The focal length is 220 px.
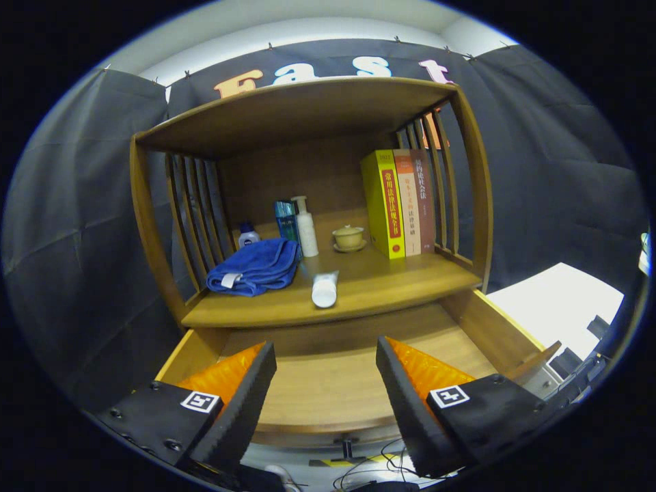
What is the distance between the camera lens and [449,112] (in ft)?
2.53

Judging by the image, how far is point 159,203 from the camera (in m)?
0.79

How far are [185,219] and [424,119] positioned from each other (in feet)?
1.93

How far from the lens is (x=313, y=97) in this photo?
0.988ft

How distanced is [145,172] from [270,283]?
0.34 meters

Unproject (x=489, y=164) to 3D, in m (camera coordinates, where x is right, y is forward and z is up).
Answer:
(0.819, 0.838, 0.487)

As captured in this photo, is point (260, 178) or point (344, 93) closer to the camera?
point (344, 93)

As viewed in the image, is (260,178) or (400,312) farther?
(260,178)

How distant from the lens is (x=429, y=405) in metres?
0.06

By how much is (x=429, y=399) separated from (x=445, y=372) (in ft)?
0.09

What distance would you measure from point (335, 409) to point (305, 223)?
0.49 m

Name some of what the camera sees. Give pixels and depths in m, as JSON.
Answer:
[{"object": "pulled-out drawer", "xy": [326, 383], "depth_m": 0.298}, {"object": "countertop", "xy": [387, 280], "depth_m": 0.385}]

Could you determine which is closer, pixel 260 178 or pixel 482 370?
pixel 482 370

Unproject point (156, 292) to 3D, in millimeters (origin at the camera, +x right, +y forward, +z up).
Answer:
(-712, 703, -213)

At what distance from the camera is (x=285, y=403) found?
257 mm

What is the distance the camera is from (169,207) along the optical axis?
80.6cm

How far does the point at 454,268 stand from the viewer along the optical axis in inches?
14.78

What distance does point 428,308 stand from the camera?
1.478ft
